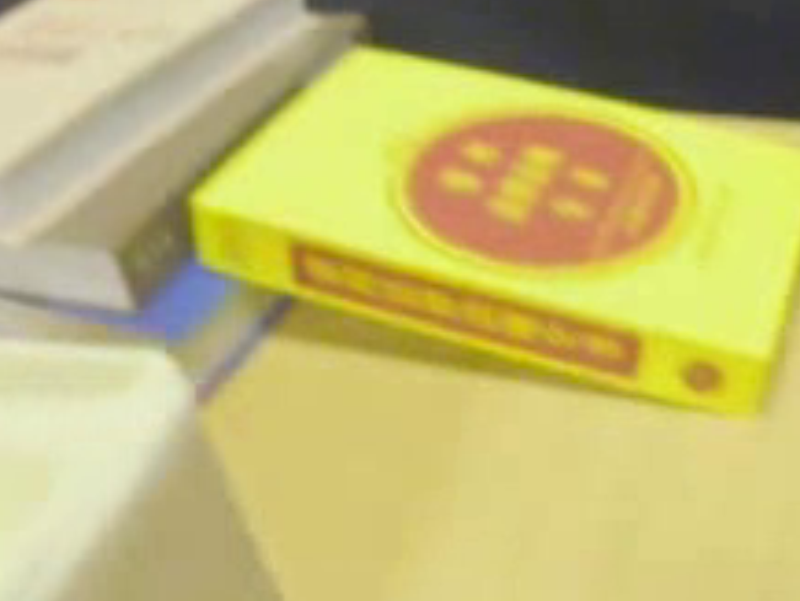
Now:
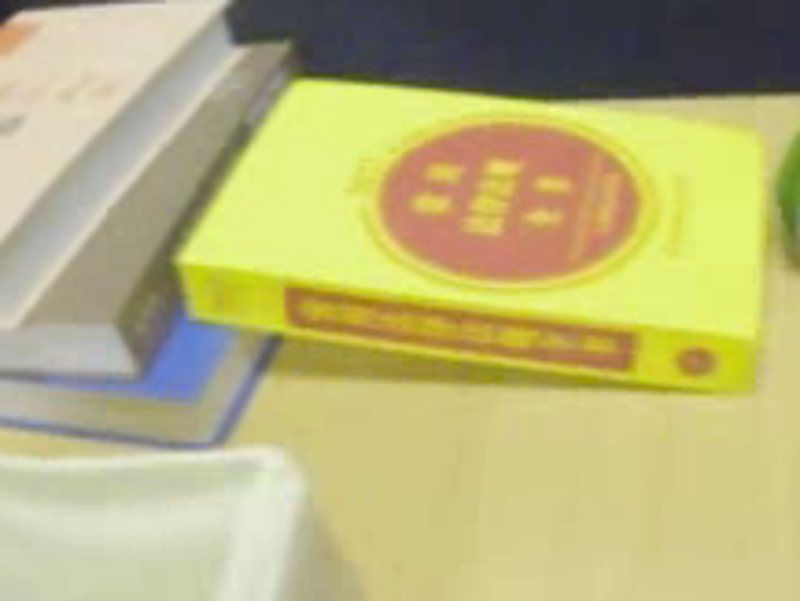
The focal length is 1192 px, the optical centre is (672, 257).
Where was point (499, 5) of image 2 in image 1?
[593, 12]
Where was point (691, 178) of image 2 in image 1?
[735, 188]
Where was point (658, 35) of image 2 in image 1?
[739, 52]
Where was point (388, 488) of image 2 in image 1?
[357, 463]
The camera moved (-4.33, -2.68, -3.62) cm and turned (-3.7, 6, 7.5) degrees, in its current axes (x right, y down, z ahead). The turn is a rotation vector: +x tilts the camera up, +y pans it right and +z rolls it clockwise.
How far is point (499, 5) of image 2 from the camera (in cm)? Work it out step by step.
Match in image 1: (593, 12)
Lens distortion: too large to triangulate
Depth ≈ 80.5 cm
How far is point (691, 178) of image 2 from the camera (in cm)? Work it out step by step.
Match in image 1: (735, 188)
Lens distortion: too large to triangulate
Depth ≈ 58.4 cm
